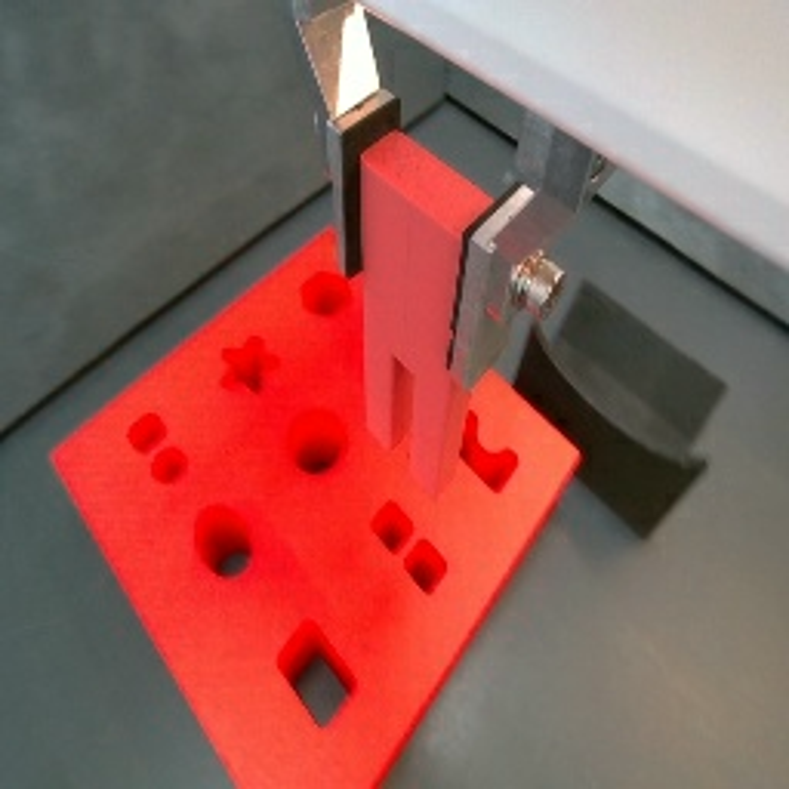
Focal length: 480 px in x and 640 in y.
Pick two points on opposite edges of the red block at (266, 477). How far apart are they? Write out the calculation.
Real size ~ 22.7 cm
Edge pixels: (157, 368), (451, 662)
Size in the image = sqrt((451 - 157)**2 + (662 - 368)**2) = 416 px
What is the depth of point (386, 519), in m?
0.29
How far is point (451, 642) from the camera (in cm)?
24.5
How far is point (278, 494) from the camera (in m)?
0.28
